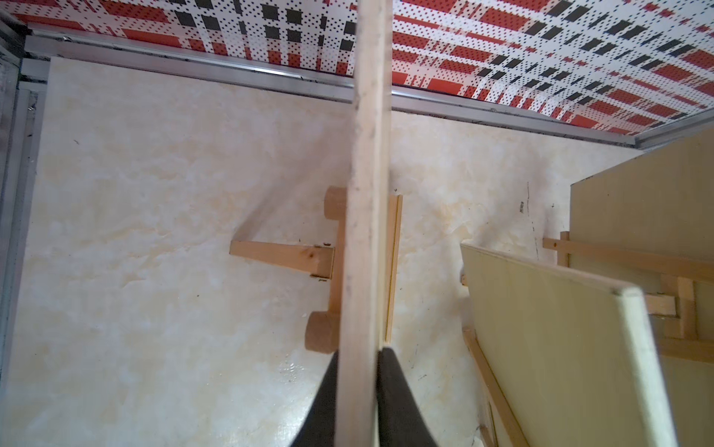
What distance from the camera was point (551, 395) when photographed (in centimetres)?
17.2

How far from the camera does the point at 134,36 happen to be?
35.3 centimetres

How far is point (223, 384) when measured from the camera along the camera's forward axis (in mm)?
323

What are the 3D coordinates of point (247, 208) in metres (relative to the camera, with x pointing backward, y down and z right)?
(-0.354, -0.017, -0.160)

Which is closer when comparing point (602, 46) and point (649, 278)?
point (649, 278)

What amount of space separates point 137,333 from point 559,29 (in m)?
0.682

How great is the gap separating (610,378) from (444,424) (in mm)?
383

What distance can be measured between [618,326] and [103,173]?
1.608 ft

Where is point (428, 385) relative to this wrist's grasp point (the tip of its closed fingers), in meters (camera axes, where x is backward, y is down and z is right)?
(-0.308, 0.197, 0.109)

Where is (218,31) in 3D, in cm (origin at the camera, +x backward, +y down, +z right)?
(-35.4, -25.1, -20.1)

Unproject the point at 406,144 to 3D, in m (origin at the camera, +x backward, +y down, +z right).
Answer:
(-0.435, -0.124, 0.080)

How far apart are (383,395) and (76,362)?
0.419 meters

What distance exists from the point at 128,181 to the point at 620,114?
915 mm

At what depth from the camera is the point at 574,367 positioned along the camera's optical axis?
136 millimetres

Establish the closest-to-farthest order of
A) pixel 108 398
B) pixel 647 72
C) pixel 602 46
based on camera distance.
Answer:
1. pixel 108 398
2. pixel 602 46
3. pixel 647 72

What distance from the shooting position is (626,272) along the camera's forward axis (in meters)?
0.328

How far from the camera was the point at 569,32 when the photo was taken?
0.365m

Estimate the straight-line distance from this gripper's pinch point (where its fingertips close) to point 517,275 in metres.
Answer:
0.155

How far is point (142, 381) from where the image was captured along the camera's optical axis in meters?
0.304

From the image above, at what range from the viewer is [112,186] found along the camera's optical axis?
318 millimetres

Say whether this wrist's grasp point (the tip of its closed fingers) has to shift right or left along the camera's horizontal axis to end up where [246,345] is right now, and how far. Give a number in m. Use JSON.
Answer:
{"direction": "left", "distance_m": 0.152}

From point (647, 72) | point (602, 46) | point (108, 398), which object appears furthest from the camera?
point (647, 72)

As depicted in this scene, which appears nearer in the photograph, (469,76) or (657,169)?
(657,169)

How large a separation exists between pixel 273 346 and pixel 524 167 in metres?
0.539

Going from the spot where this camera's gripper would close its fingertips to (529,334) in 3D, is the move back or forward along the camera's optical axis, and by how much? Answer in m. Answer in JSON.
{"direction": "forward", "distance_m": 0.094}

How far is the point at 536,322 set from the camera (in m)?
0.174

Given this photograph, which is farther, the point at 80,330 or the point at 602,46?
the point at 602,46
